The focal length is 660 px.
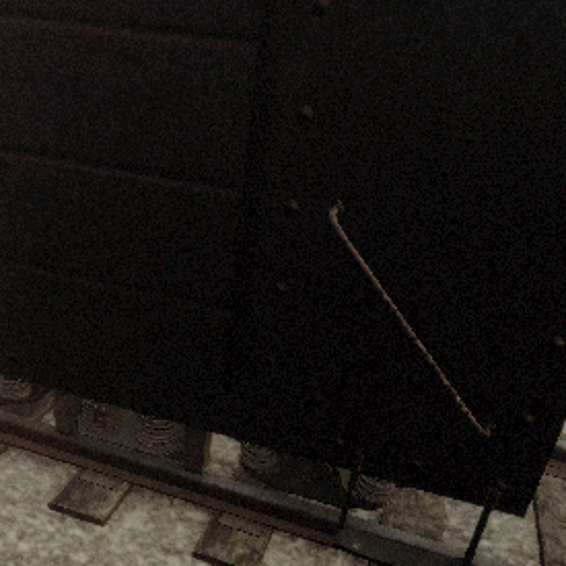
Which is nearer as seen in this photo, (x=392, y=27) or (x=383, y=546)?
(x=392, y=27)

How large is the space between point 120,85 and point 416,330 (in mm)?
1481

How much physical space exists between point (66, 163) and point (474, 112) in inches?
62.1

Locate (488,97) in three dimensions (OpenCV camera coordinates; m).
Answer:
(0.64, -0.57, 2.33)

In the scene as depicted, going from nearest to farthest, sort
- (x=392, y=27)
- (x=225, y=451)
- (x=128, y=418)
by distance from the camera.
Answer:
(x=392, y=27)
(x=128, y=418)
(x=225, y=451)

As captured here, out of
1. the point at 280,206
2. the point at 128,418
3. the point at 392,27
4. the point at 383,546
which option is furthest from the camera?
the point at 128,418

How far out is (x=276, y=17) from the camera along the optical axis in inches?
93.0

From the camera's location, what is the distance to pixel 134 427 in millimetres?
4011

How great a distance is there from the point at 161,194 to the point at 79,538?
7.46 ft

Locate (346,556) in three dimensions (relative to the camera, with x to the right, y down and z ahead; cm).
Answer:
(38, 170, 392)

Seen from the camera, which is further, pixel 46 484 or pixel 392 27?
pixel 46 484

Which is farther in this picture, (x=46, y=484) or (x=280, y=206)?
(x=46, y=484)

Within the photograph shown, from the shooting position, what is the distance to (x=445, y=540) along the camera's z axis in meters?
4.21

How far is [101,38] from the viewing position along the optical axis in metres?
2.56

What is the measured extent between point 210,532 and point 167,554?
305 mm

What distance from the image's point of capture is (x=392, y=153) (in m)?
2.45

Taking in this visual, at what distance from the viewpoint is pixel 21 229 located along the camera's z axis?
293cm

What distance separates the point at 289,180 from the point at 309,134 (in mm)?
177

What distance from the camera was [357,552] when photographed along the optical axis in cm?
290

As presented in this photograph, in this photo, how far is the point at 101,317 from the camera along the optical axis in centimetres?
298

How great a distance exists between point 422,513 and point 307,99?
2989mm

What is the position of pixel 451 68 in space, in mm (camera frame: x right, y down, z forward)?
(520, -663, 2331)

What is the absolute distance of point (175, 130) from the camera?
2.61m
